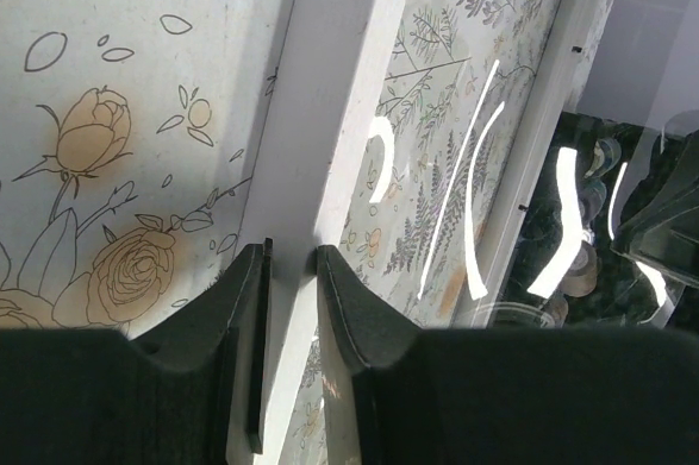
Projected onto the approach axis, the distance from the fingertips to the white strip located at (495,60) comes to 18.0 cm.
The left-right offset of the white strip located at (495,60) with respect to the end effector is 12.3 cm right.
